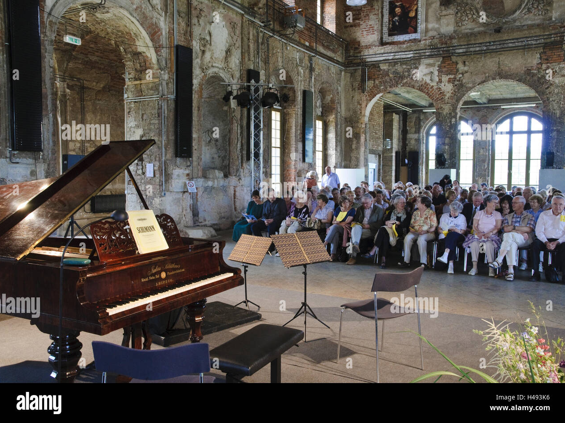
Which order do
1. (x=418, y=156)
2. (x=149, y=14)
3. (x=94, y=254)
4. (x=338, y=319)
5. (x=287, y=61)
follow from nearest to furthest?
1. (x=94, y=254)
2. (x=338, y=319)
3. (x=149, y=14)
4. (x=287, y=61)
5. (x=418, y=156)

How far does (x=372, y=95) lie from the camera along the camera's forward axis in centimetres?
1659

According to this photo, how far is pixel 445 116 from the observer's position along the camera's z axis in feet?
50.6

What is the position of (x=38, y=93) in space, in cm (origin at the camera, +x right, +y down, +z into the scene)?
(-335, -162, 647)

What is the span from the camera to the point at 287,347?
2.94 meters

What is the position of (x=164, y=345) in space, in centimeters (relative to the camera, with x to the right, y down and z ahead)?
(-104, 118, 414)

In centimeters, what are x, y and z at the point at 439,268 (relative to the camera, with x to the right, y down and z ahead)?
(240, 87, 721)

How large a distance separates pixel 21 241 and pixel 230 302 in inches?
115

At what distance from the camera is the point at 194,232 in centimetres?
968

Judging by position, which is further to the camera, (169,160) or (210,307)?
(169,160)

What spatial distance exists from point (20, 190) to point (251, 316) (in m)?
2.43

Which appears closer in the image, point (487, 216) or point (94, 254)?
point (94, 254)

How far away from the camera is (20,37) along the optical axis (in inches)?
245

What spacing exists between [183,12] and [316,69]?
6530 millimetres

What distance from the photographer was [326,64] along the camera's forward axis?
1584cm

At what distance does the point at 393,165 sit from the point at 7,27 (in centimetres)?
1882

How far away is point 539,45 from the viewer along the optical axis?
14.0 m

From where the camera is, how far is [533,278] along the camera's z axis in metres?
6.56

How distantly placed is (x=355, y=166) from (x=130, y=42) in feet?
32.3

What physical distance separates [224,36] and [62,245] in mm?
8184

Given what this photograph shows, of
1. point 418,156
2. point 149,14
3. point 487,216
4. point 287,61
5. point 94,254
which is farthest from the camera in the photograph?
point 418,156

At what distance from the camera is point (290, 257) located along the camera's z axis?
4398 mm

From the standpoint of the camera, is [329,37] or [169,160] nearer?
[169,160]
